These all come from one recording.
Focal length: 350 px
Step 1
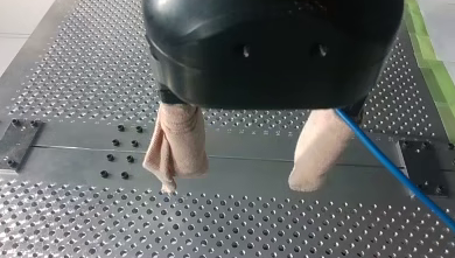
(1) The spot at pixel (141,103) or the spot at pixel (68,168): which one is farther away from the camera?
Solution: the spot at pixel (141,103)
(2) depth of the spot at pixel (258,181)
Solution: 51.6 cm
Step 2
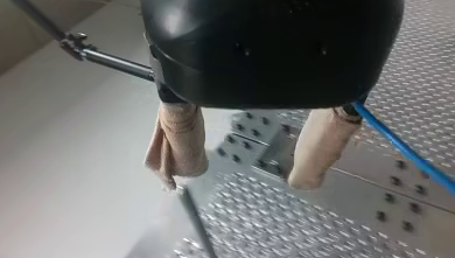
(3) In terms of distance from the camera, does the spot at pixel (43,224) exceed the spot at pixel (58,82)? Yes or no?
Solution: no
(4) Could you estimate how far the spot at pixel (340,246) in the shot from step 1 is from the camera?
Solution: 45.1 cm
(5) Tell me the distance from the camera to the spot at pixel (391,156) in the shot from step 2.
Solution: 49.3 cm
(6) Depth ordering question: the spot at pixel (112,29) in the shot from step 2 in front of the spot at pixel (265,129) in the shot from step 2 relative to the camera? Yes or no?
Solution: no
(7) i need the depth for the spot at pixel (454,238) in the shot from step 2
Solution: 39.4 cm
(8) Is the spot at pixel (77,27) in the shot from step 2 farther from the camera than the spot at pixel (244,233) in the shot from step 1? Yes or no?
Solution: yes
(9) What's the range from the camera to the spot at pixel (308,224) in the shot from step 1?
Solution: 47.1 cm
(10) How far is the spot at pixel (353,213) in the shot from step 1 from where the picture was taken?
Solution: 48.2 cm
